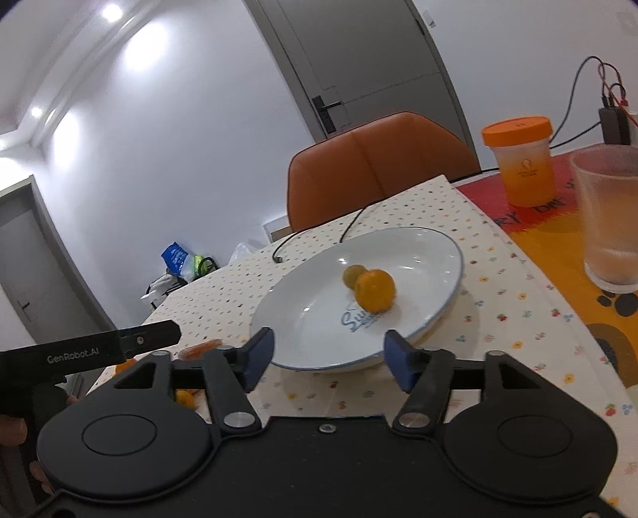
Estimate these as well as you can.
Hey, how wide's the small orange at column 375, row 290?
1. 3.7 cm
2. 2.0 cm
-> 1
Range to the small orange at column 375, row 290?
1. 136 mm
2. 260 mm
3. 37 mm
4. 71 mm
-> 2
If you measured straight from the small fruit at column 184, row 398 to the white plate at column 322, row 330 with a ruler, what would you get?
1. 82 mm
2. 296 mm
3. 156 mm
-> 3
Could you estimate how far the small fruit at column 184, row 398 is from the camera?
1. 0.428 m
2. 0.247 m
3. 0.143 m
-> 2
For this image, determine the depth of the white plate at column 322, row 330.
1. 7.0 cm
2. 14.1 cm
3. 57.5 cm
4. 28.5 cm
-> 4
